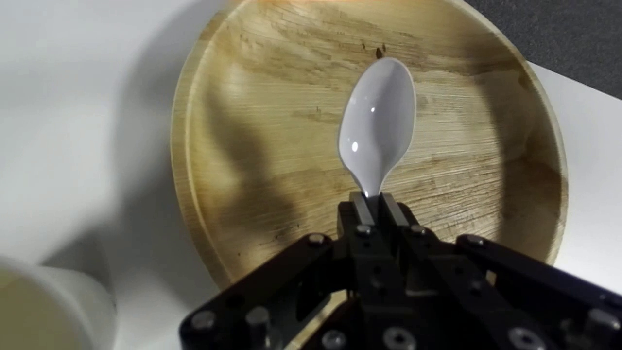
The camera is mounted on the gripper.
<question>Before I do anything, I need to know how wide the white spoon is. Round it.</question>
<answer>It's about 4 centimetres across.</answer>
<question>Compare the depth of the round wood-grained plate and the white spoon; which is closer to the camera?</question>
<answer>The white spoon.</answer>
<question>From the image, estimate how long the white spoon really is. Round it.</question>
<answer>6 centimetres.</answer>
